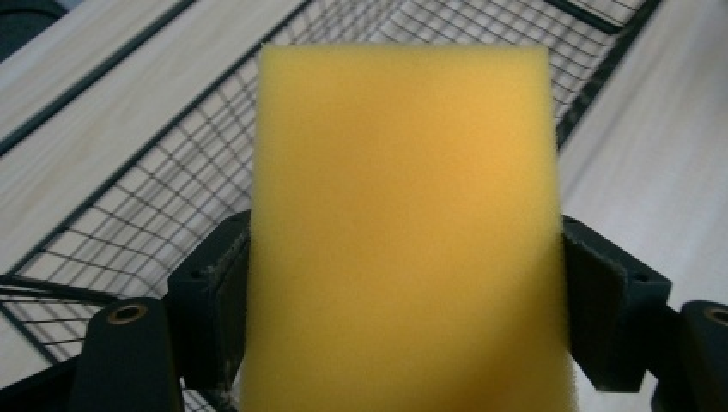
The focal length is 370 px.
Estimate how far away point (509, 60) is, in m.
0.083
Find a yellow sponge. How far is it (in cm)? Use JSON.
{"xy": [407, 313], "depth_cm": 7.6}
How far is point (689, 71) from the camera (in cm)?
26.9
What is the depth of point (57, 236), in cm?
15.7
